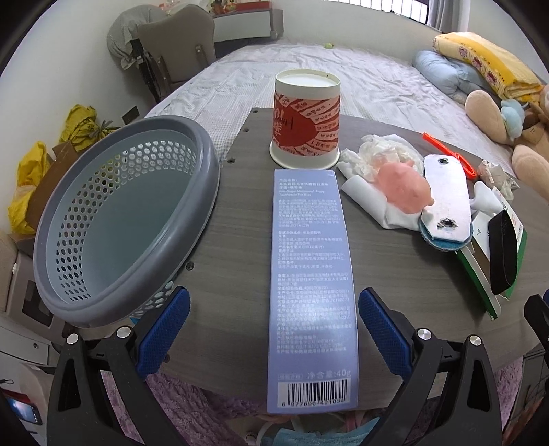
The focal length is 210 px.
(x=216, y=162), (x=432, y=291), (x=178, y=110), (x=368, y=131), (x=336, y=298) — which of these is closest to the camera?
(x=336, y=298)

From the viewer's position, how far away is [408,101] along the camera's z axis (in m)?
0.502

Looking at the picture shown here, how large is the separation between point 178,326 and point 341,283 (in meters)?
0.087

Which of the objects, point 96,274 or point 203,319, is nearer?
point 203,319

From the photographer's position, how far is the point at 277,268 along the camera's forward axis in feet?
0.361

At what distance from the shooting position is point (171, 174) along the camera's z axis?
29.4 cm

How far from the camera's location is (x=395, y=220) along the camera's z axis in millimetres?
149

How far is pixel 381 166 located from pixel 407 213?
0.045m

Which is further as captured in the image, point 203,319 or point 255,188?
point 255,188

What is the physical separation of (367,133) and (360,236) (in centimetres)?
14.9

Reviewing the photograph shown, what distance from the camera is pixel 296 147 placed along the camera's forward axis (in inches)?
6.71

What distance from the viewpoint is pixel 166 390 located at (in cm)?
21.2

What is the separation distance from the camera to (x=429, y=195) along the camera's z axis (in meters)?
0.135

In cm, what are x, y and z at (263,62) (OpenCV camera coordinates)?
(-4.9, -70.5, 68.1)

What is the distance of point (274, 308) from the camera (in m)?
0.099

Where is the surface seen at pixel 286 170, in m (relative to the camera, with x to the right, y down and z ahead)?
(0.008, -0.042, 0.147)

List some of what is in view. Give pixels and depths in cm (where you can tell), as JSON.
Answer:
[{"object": "pink toy", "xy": [403, 186], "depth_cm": 13.9}, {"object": "red-and-white paper cup", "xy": [304, 120], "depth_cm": 14.8}, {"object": "grey mesh basket", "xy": [117, 220]}, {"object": "long pale-blue toothpaste box", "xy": [311, 284], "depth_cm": 10.4}, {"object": "grey wooden table", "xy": [236, 222], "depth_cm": 16.4}]

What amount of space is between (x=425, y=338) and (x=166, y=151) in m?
0.335
